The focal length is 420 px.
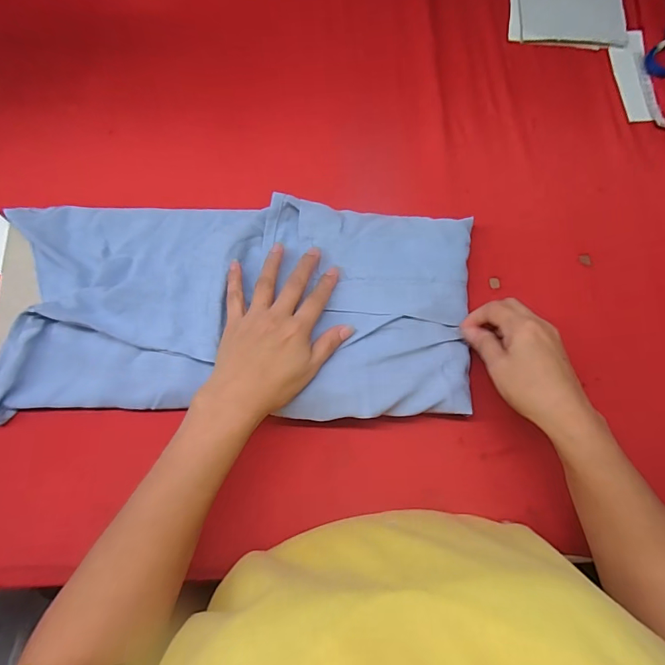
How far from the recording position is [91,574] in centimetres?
28.4

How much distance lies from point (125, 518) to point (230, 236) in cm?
25.5

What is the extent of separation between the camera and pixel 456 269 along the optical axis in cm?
40.0

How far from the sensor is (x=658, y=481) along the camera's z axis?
15.49 inches

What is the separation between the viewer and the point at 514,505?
379 millimetres

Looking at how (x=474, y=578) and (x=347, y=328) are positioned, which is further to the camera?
(x=347, y=328)

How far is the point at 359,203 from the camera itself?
0.439 metres

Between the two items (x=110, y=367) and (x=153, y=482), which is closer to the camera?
(x=153, y=482)

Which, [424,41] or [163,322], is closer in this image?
[163,322]

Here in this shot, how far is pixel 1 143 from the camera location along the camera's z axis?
1.491 ft

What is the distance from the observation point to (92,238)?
1.402 ft

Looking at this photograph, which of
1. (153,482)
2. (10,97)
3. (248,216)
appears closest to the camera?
(153,482)

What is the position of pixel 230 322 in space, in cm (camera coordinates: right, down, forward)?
(-9.0, -0.9, 37.1)

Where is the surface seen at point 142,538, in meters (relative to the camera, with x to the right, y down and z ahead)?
(-0.128, 0.138, 0.289)

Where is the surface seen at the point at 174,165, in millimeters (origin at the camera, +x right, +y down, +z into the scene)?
(-176, -187, 463)

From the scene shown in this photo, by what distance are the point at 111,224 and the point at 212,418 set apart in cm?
25.0

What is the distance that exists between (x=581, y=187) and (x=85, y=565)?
56.2cm

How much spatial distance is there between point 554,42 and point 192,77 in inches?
16.92

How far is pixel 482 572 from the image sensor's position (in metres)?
0.233

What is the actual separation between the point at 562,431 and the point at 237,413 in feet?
0.810

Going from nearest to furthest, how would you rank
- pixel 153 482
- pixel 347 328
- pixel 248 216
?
pixel 153 482 → pixel 347 328 → pixel 248 216

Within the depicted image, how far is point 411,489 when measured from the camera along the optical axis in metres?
0.395

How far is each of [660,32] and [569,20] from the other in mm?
108
